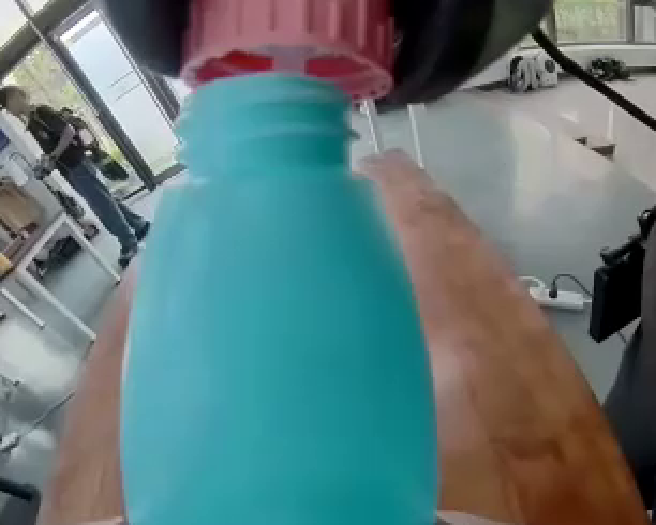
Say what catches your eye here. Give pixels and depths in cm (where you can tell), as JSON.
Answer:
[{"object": "bottle", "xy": [279, 399], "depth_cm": 6.1}, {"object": "pink collar", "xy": [288, 18]}]

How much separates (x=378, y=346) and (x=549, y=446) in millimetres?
215

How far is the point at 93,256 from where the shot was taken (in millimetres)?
2203

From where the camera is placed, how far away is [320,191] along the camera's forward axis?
0.080 m

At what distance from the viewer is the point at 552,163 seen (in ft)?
6.364

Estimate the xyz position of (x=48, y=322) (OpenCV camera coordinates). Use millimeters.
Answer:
(-2626, 408, 2385)

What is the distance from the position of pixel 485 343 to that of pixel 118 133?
4566 mm

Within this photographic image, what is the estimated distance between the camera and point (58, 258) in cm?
364.2

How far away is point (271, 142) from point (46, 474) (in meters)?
2.048

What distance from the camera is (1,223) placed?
3088 mm

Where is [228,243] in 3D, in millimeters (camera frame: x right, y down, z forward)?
(-21, -5, 70)

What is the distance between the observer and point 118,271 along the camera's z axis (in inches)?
97.17

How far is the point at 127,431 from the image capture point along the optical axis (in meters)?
0.062

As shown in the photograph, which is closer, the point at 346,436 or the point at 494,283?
the point at 346,436

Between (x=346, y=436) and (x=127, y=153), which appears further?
(x=127, y=153)

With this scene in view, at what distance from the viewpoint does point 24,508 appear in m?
0.890

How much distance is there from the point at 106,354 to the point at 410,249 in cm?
46.2

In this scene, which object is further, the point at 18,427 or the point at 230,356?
the point at 18,427
